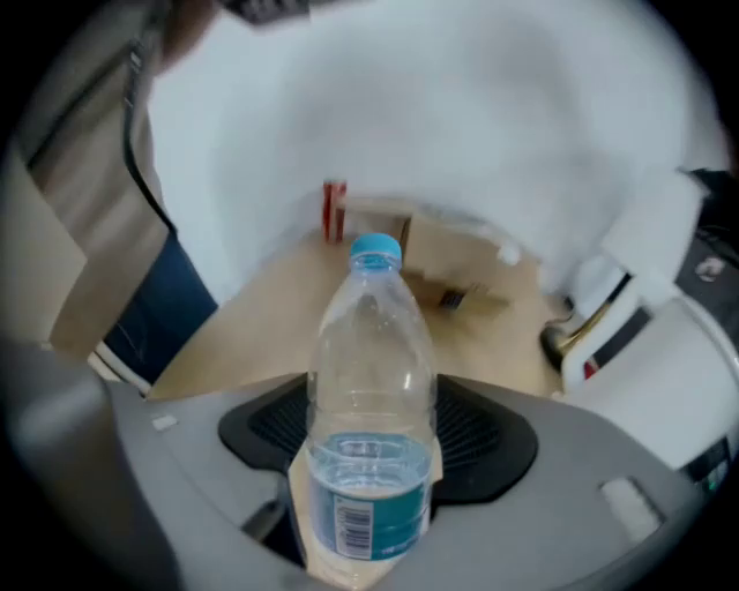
Measure how far the point at column 413, row 155 and the point at column 420, row 173 are from each other. I need it in cm. Reply in plain English. Around 5.0 centimeters.
So how far away from us is the point at column 430, row 166 in this picture (cm)? Reply in plain English. 37.2 centimeters.
For this image, determine the depth of the point at column 534, row 287. I need it in cm. Reply in plain English. Close to 37.2 centimeters.
distance camera the point at column 413, row 155
I need it in cm. Reply in plain English. Around 36.1 centimeters.
For this image, is the point at column 261, row 169 less than 30 centimeters away from the camera? No
Report the point-to-point distance between the point at column 304, row 148 and the point at column 534, row 287. I need it in cm. Reply in plain English. My estimate is 72.8 centimeters.
